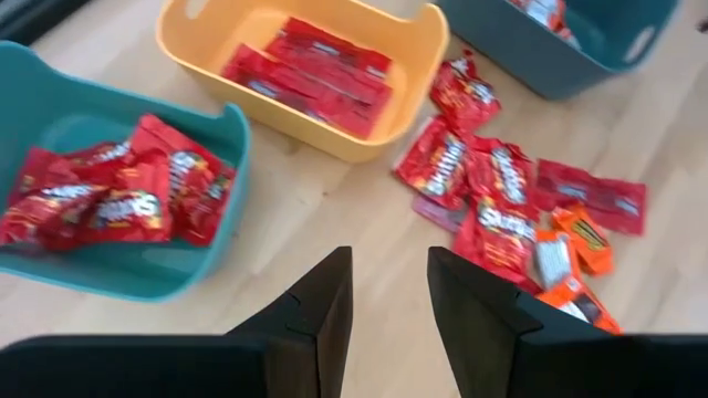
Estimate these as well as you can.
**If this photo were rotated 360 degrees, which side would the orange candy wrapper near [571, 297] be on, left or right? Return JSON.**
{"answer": "right"}

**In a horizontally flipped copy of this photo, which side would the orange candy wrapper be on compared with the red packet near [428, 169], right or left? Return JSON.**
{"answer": "left"}

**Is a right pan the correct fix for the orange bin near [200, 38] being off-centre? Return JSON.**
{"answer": "no"}

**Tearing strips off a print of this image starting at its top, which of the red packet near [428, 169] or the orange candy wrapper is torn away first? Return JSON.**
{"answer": "the red packet"}

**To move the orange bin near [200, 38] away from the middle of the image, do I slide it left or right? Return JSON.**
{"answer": "left"}

